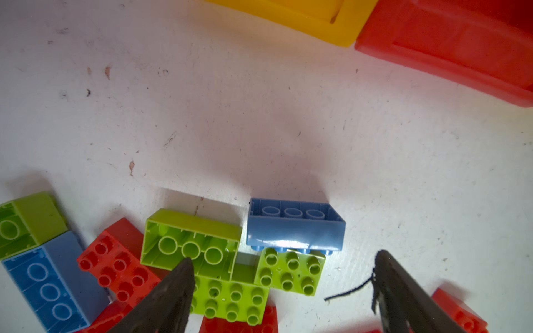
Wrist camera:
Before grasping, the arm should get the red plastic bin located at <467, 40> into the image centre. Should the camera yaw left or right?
right
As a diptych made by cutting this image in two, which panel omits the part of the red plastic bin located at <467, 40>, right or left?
left
